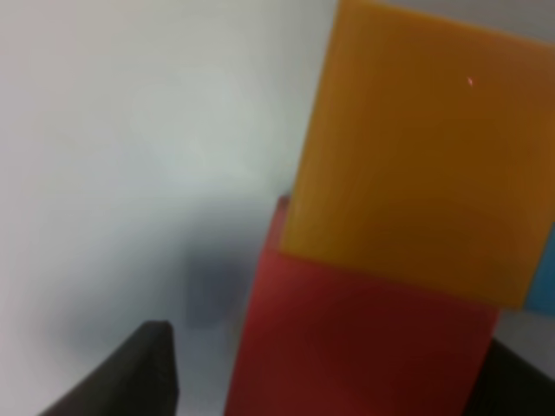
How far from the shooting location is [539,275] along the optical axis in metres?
0.086

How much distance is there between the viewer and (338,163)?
0.277ft

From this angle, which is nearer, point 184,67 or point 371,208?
point 371,208

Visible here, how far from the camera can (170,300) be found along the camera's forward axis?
145 millimetres

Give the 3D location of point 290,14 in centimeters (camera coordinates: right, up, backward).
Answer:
(0.3, 4.7, -12.7)

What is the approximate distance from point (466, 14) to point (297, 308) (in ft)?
0.270

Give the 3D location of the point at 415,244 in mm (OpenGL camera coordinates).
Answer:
(22, -6, -86)

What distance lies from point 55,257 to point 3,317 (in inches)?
0.97

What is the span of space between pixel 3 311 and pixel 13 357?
1.4 centimetres

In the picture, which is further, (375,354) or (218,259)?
(218,259)

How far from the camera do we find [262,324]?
0.306 feet

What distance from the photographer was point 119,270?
5.67 inches

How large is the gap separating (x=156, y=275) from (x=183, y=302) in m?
0.011

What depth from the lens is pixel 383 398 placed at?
9.3 cm

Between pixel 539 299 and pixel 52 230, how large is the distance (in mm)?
118

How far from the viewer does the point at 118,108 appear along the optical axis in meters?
0.135

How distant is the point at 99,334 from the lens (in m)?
0.149

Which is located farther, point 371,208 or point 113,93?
point 113,93

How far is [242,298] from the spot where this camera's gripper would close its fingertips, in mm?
27

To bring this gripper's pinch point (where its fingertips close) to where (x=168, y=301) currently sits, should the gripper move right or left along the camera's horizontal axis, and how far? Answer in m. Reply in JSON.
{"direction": "left", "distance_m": 0.033}

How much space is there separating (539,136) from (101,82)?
10.1 centimetres

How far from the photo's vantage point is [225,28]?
129 millimetres

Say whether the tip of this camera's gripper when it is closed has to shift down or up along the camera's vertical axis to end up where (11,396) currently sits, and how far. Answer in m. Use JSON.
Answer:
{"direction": "down", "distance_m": 0.025}

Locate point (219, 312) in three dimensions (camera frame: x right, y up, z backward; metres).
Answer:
(-0.016, -0.028, -0.144)

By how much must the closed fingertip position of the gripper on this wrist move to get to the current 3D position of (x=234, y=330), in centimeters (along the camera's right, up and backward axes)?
(-1.5, -0.4, -2.5)
